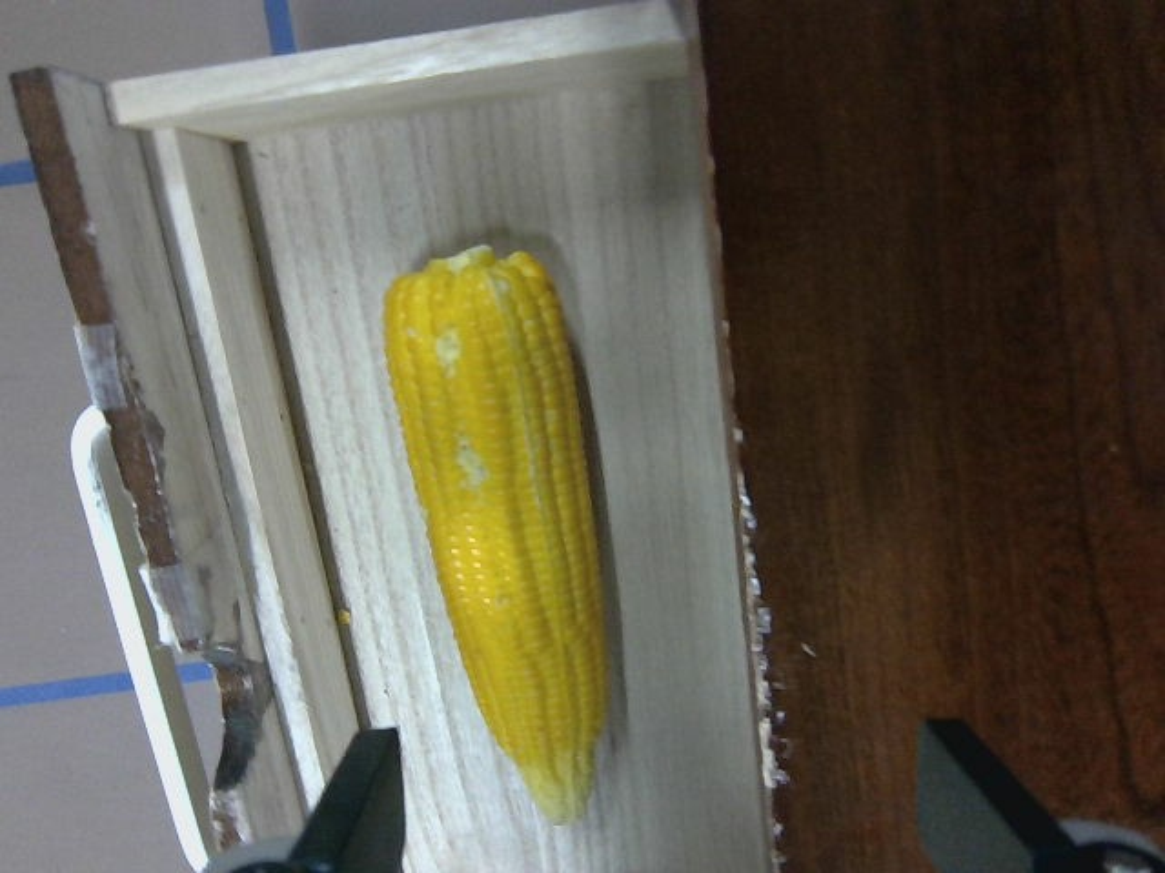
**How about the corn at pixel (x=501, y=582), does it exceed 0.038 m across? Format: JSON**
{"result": true}

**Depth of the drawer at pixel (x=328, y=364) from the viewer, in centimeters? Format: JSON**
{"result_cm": 26.5}

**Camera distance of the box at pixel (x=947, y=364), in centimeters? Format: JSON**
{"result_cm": 18.6}

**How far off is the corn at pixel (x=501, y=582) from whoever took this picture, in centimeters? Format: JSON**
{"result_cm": 23.5}

